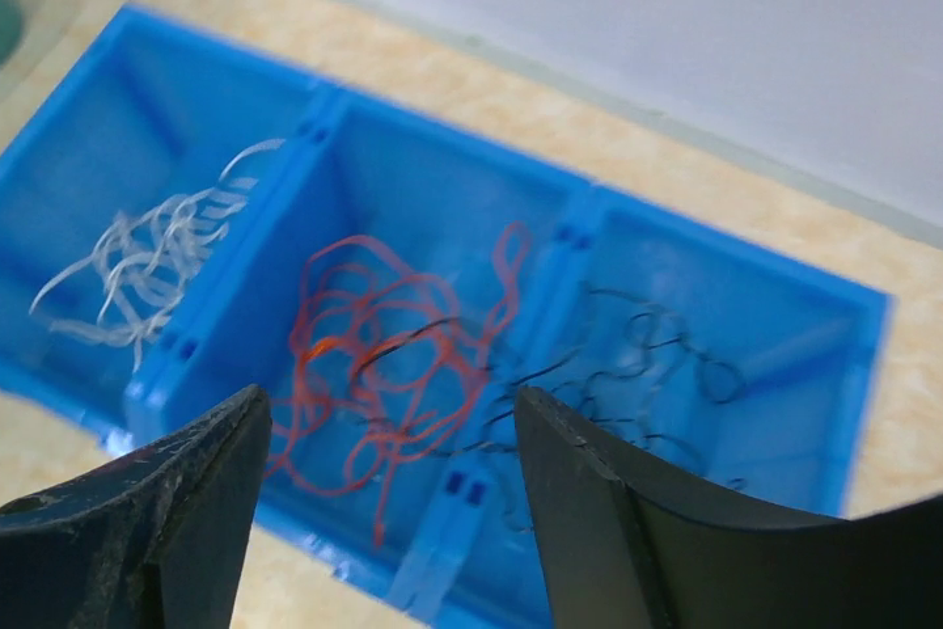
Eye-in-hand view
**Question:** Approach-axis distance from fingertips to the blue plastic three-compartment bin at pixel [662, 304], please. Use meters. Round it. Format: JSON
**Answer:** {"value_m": 0.15}

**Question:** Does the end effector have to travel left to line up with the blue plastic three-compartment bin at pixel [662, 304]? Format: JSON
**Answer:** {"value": false}

